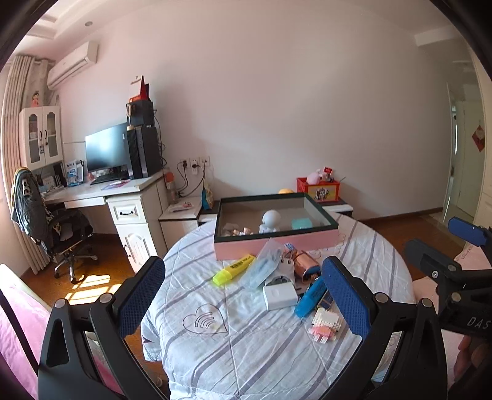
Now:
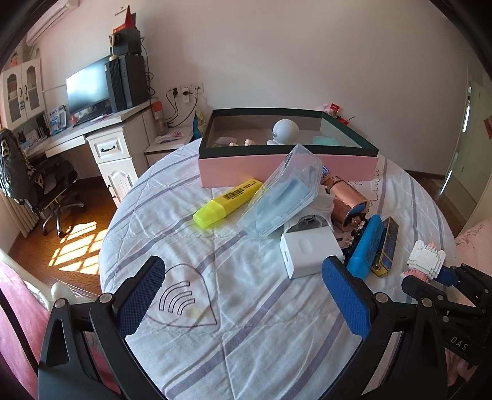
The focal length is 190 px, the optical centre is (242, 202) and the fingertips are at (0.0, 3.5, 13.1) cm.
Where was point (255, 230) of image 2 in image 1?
[249, 286]
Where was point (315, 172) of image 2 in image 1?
[280, 252]
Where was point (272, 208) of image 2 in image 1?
[257, 273]
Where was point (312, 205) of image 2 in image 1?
[278, 271]
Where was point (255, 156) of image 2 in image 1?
[249, 240]
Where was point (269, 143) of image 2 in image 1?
[260, 229]
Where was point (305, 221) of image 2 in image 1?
[278, 279]
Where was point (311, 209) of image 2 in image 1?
[279, 273]
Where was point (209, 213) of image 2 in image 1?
[222, 277]
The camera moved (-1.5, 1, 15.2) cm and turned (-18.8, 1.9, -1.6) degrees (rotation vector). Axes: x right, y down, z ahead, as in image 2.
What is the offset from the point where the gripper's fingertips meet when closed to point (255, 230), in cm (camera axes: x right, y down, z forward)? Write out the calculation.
Same point in image 1: (249, 286)
Lens distortion: too large to triangulate
Depth ≈ 18.6 cm
Right of the camera = (x − centre x) × depth / focal length = (255 − 242) × 18.6 / 190 = 1.3 cm
Down from the camera = (y − centre y) × depth / focal length = (230 − 202) × 18.6 / 190 = 2.7 cm
From the fingertips = (right, down, depth) − fingertips = (1.3, 2.7, 18.6) − (0.0, 3.5, 13.1) = (1.3, -0.8, 5.5) cm
Between the fingers? no
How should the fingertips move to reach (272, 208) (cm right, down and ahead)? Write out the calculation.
Same point in image 1: (257, 273)
Lens distortion: small
Corrected for the turn = (257, 273) rotated by (18.8, -1.9, 1.6) degrees = (249, 208)
Parallax in x = 249 − 272 = -23 px
Pixels from centre = 249 − 242 = 7 px
Depth = (focal length × move right − pixels from centre × move ahead) / parallax = (190 × (-1.5) − 7 × 15.2) / (-23) = (-285 − 106.4) / (-23) = -391.4 / (-23) = 17.0 cm
Right of the camera = (x − centre x) × depth / focal length = (272 − 242) × 17.0 / 190 = 2.7 cm
Down from the camera = (y − centre y) × depth / focal length = (208 − 202) × 17.0 / 190 = 0.5 cm
From the fingertips = (right, down, depth) − fingertips = (2.7, 0.5, 17.0) − (0.0, 3.5, 13.1) = (2.7, -3.0, 3.9) cm
Between the fingers? no
